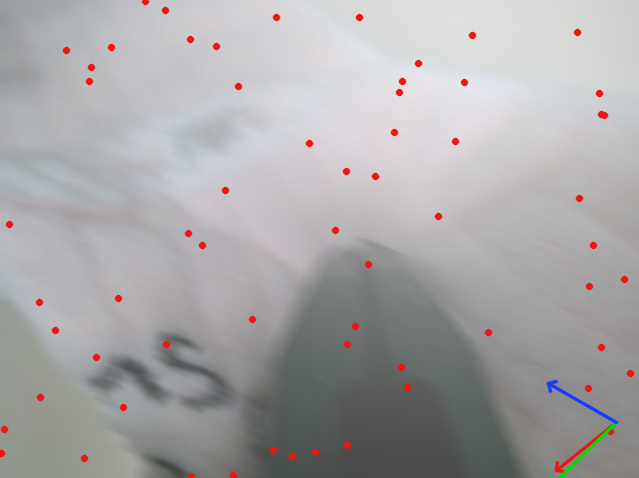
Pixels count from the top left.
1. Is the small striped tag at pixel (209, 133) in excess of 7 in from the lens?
no
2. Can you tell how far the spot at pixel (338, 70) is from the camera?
5 in
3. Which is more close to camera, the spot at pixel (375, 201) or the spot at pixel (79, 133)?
the spot at pixel (375, 201)
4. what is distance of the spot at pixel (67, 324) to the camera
3 in
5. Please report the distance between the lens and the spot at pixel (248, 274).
3 in
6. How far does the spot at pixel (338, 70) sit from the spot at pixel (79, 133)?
3 in
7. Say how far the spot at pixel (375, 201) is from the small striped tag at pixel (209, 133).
2 in
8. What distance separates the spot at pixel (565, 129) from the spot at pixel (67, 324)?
4 in
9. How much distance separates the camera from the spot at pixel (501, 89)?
3 in
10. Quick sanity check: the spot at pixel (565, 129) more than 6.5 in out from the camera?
no
